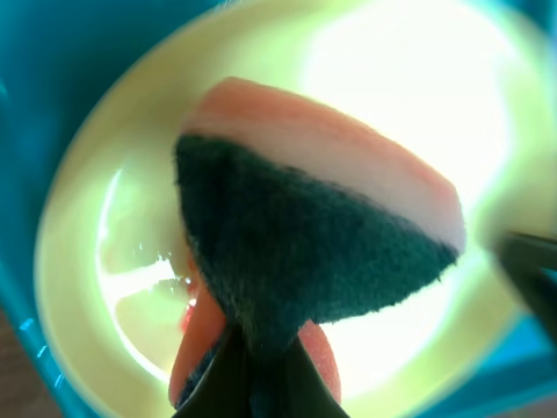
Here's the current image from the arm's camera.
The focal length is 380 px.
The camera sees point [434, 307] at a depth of 6.9in.
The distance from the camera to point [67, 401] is 5.2in.
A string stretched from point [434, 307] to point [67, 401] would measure 6.2in.
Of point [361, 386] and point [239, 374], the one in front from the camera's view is point [239, 374].
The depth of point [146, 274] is 5.1in.
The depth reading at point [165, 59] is 4.1in.
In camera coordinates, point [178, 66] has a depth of 4.2in.
